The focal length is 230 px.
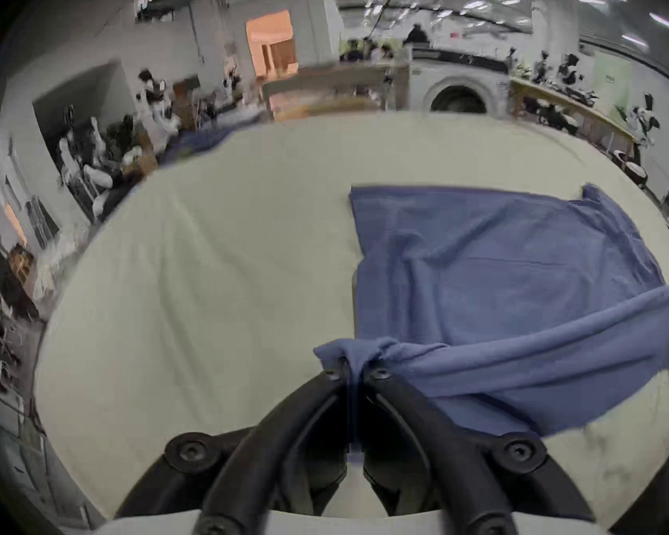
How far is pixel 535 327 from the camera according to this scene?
14.8 cm

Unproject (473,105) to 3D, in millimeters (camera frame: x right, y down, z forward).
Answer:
(755, -898, 884)

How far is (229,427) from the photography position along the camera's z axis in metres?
0.156

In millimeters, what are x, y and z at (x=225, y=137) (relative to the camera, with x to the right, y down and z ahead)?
(-401, -459, 670)

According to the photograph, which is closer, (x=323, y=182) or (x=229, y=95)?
(x=323, y=182)

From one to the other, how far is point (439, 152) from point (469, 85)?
3.023 ft

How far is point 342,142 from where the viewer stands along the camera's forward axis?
1.604 feet

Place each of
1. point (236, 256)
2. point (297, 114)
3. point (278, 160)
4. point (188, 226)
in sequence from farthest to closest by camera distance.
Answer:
point (297, 114), point (278, 160), point (188, 226), point (236, 256)

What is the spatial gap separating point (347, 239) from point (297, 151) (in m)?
0.333

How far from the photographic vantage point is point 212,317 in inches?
9.01

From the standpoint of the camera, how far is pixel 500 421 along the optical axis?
0.370 ft

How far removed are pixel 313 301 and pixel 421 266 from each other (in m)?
0.116

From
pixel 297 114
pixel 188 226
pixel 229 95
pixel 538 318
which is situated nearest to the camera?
pixel 538 318

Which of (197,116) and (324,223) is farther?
(197,116)

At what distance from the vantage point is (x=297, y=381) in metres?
0.180

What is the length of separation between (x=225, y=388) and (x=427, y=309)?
0.200m

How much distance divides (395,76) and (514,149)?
92.2 cm

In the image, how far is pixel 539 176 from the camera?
1.086 ft

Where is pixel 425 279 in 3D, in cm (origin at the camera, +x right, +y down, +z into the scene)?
(9.0, 1.2, 21.3)

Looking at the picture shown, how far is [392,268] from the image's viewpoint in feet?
0.765

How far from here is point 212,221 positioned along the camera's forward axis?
34.2 centimetres

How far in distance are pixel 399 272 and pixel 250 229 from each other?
0.215 m

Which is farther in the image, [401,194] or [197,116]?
[197,116]
